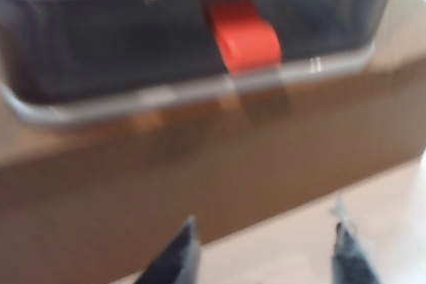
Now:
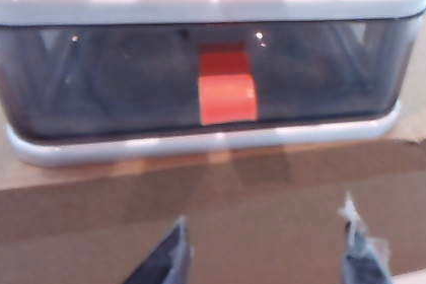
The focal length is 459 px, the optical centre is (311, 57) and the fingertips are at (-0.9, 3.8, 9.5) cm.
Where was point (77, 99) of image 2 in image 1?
[93, 59]
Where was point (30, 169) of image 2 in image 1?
[46, 135]
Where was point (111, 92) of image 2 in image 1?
[125, 49]
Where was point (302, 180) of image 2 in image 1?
[300, 115]
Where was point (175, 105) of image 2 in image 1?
[190, 57]
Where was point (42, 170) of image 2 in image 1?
[59, 135]
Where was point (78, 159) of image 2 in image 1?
[95, 119]
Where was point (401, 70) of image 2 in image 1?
[380, 10]
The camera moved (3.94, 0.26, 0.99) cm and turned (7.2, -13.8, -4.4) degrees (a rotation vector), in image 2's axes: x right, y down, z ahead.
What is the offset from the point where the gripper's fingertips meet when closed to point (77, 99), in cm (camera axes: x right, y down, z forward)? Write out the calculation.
In image 1: (93, 59)
Lens distortion: small
Corrected for the turn = (93, 59) rotated by (-7.2, 13.8, 4.4) degrees = (214, 103)
Parallax in x = 214 - 77 = 137 px
Pixels from centre = 214 - 311 = -97 px
Depth = (focal length * move right - pixels from centre * move ahead) / parallax = (459 * 3.94 - (-97) * 0.99) / 137 = (1808.46 - (-96.03)) / 137 = 1904.49 / 137 = 13.9 cm
Right of the camera = (x - centre x) * depth / focal length = (77 - 311) * 13.9 / 459 = -7.1 cm
Down from the camera = (y - centre y) * depth / focal length = (99 - 57) * 13.9 / 459 = 1.3 cm
From the fingertips = (right, down, depth) - fingertips = (-7.1, 1.3, 13.9) - (-0.9, 3.8, 9.5) = (-6.2, -2.5, 4.4) cm
If I closed now, would that point be between the fingertips? no
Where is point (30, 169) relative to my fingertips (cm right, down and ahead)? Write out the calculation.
In image 1: (46, 135)
Lens distortion: small
Corrected for the turn = (46, 135) rotated by (-7.2, 13.8, 4.4) degrees = (166, 170)
Parallax in x = 166 - 30 = 136 px
Pixels from centre = 166 - 311 = -145 px
Depth = (focal length * move right - pixels from centre * move ahead) / parallax = (459 * 3.94 - (-145) * 0.99) / 136 = (1808.46 - (-143.55)) / 136 = 1952.01 / 136 = 14.4 cm
Right of the camera = (x - centre x) * depth / focal length = (30 - 311) * 14.4 / 459 = -8.8 cm
Down from the camera = (y - centre y) * depth / focal length = (169 - 57) * 14.4 / 459 = 3.5 cm
From the fingertips = (right, down, depth) - fingertips = (-8.8, 3.5, 14.4) - (-0.9, 3.8, 9.5) = (-7.9, -0.3, 4.9) cm
If I closed now, would that point be between the fingertips? no
